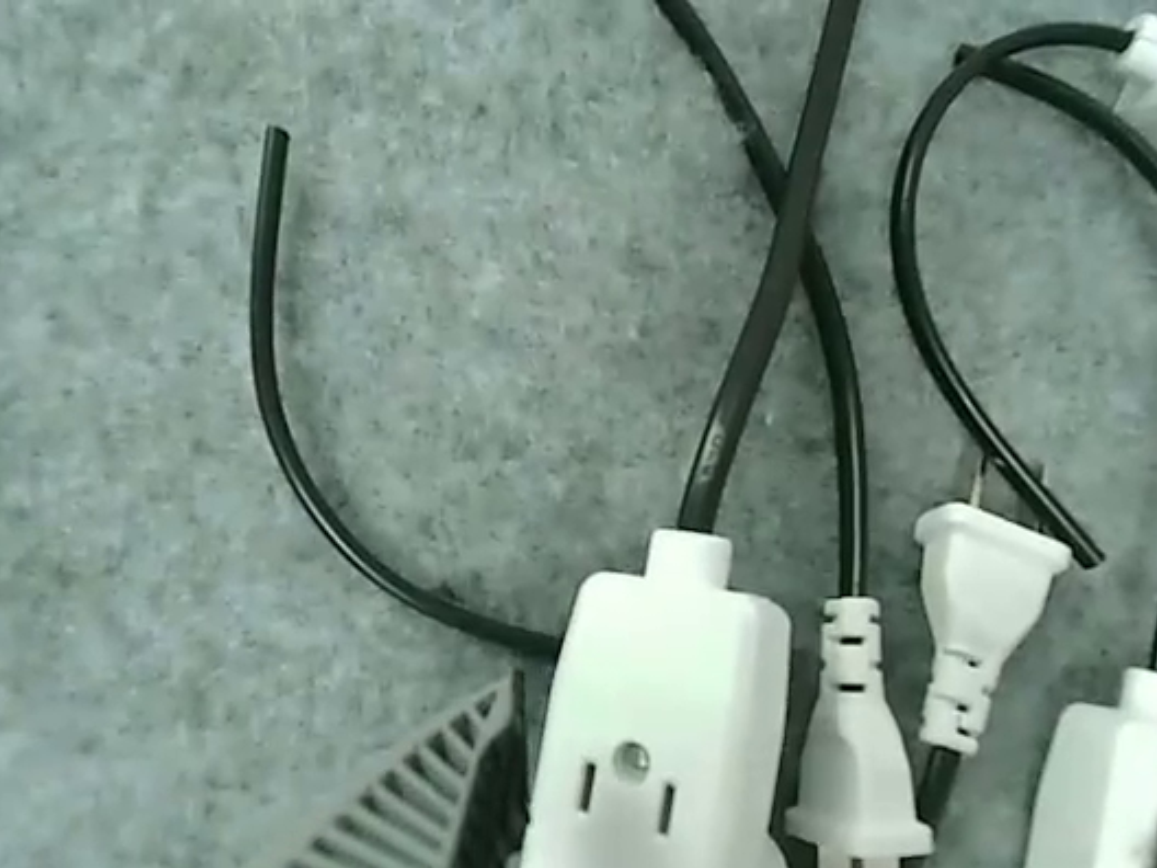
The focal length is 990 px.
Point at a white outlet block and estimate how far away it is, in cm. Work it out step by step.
Location: (654, 768)
Endpoints: (545, 733), (779, 765)
Span in the image = √((779 - 545)² + (765 - 733)²) = 236 px
Physical span ≈ 3.0 cm
Depth = focal length · physical span / span in the image = 990 · 3.0 / 236 = 12.6 cm
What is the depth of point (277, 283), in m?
0.146
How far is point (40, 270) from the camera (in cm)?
14.0
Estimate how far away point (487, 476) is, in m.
0.149
